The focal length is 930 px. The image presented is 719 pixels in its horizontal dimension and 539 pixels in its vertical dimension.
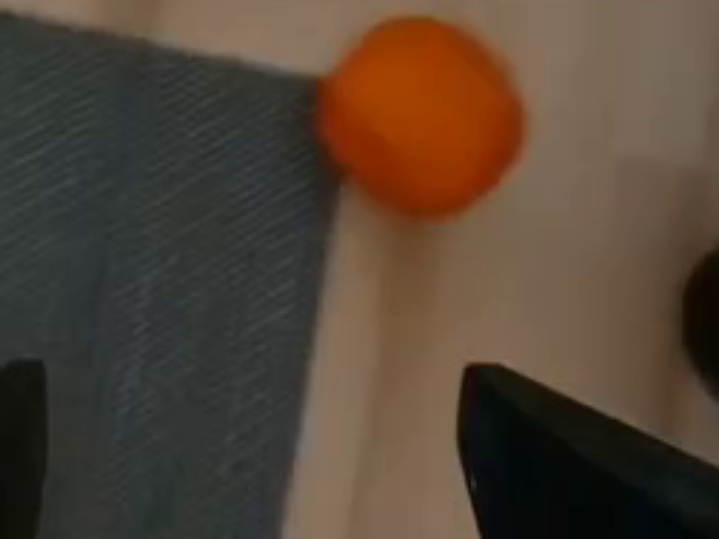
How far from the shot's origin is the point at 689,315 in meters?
0.433

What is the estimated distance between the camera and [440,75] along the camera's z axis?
33.0cm

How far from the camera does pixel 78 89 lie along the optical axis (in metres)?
0.349

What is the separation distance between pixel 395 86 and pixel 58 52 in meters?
0.132

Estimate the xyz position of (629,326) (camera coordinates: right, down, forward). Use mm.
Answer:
(113, 24, 427)

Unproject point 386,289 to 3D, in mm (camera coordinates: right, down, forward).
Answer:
(10, 8, 389)

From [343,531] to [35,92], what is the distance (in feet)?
0.698

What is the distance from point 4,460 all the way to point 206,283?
0.930 feet

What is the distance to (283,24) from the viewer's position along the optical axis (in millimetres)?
380

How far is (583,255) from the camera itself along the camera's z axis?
16.59 inches

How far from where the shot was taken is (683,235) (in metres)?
0.439

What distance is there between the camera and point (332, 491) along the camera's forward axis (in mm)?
376

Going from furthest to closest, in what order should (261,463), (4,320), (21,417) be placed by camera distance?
1. (261,463)
2. (4,320)
3. (21,417)

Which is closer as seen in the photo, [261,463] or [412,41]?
[412,41]

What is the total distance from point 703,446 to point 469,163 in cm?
18.6

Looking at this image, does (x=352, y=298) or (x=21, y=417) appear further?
(x=352, y=298)

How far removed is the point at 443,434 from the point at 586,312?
0.084m

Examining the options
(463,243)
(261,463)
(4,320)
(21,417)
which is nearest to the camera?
(21,417)

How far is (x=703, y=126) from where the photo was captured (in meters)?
0.446

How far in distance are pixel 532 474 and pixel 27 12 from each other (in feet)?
1.026

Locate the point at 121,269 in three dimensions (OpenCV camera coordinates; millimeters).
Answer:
(-93, 0, 351)

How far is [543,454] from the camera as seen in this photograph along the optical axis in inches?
3.62

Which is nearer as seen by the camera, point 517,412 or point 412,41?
point 517,412
